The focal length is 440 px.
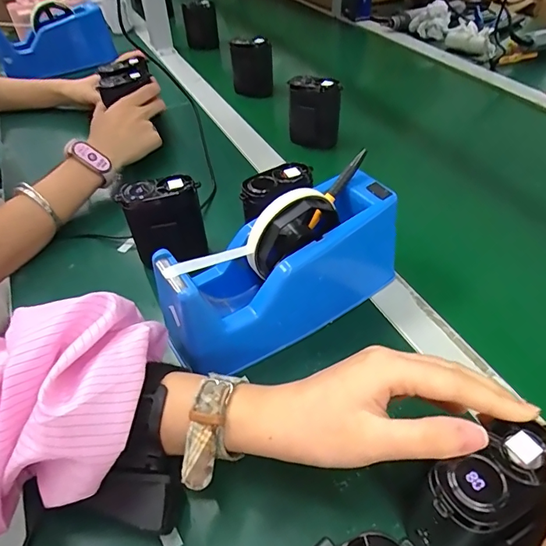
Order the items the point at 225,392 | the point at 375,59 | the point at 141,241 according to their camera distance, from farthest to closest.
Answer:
the point at 375,59 > the point at 141,241 > the point at 225,392

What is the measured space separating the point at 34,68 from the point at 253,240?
0.892 m

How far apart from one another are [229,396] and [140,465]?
6.9 cm

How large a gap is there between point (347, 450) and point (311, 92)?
0.459m

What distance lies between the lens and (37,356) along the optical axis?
25.2cm

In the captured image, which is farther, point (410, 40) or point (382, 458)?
point (410, 40)

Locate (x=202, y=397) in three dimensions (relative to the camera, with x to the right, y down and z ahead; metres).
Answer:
(-0.040, 0.071, 0.252)

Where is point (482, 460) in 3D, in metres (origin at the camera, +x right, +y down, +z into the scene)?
(0.100, 0.089, 0.210)

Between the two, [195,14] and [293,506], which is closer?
[293,506]

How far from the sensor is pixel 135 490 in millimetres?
252

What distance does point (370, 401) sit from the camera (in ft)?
0.754

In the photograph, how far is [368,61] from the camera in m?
1.136

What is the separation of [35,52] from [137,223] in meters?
0.762

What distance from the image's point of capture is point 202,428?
9.73 inches

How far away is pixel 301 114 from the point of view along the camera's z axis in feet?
1.936

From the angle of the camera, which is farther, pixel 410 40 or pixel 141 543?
pixel 410 40

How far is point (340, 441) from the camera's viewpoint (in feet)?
0.742

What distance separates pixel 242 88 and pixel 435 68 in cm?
53.7

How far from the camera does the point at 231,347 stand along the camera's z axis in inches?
12.97

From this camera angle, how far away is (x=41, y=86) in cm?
68.1

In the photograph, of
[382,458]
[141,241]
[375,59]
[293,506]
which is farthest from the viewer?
[375,59]

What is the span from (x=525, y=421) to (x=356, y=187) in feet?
0.706

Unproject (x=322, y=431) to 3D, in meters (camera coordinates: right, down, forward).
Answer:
(0.025, 0.082, 0.228)
